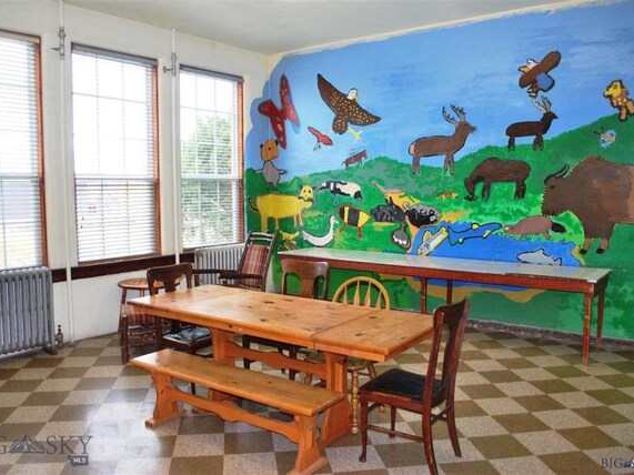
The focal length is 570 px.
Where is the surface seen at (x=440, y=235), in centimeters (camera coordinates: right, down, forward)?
(132, -2, 614)

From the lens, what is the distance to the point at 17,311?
4850 millimetres

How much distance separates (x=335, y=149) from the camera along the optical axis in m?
6.89

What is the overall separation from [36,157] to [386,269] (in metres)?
3.46

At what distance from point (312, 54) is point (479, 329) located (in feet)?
12.4

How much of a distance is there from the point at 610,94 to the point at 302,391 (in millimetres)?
4006

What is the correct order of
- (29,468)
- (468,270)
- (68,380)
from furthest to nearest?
1. (468,270)
2. (68,380)
3. (29,468)

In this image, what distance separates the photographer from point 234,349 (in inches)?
155

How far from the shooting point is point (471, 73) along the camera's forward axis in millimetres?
5851

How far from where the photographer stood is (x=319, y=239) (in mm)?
7145

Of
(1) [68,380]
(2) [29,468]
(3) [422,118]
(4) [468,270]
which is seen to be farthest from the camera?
(3) [422,118]

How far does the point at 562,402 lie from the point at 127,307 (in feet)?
11.4

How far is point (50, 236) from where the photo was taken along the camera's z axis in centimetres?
521

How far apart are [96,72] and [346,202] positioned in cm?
307

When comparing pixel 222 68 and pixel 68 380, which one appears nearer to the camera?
pixel 68 380

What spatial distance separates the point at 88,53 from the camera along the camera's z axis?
17.9ft

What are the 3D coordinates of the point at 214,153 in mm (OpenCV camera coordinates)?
(-1227, -1007, 6839)

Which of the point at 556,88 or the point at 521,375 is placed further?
the point at 556,88

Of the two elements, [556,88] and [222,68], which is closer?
[556,88]

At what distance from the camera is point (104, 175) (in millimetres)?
5658

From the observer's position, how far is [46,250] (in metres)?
5.22

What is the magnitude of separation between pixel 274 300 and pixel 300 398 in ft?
3.63

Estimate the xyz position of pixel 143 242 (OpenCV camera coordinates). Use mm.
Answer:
(-1855, 54, 6093)
